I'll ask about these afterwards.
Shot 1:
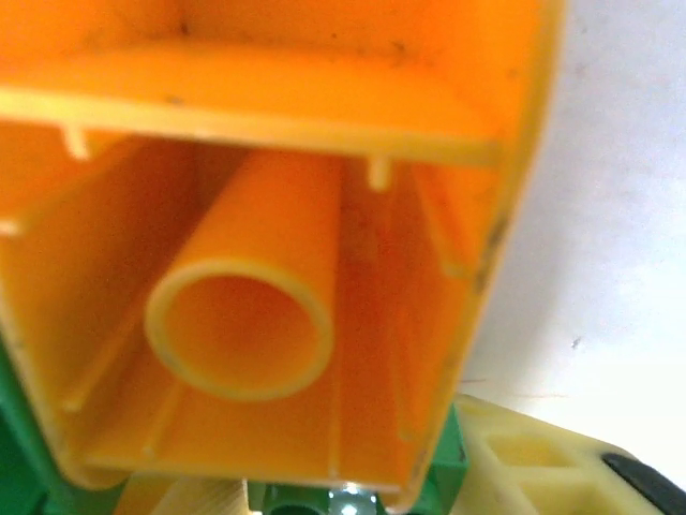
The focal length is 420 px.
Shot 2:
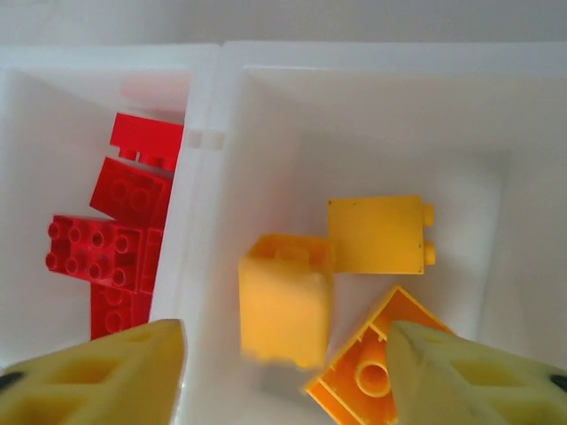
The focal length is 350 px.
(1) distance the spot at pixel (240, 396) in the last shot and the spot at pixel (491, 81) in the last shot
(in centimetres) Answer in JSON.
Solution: {"estimate_cm": 17}
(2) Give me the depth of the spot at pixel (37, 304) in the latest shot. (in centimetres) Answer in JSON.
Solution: {"estimate_cm": 19}
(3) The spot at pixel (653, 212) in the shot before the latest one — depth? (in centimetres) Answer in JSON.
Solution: {"estimate_cm": 7}
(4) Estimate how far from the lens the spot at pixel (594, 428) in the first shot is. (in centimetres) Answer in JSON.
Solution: {"estimate_cm": 9}
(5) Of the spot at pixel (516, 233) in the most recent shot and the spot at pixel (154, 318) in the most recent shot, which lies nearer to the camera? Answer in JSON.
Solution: {"estimate": "spot at pixel (154, 318) in the most recent shot"}
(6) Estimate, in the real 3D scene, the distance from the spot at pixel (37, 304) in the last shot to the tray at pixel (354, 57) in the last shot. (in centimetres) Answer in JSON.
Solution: {"estimate_cm": 21}
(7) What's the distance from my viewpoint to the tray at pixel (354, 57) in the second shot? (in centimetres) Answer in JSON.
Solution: {"estimate_cm": 11}
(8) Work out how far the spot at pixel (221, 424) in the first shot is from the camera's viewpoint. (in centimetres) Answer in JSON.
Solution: {"estimate_cm": 5}
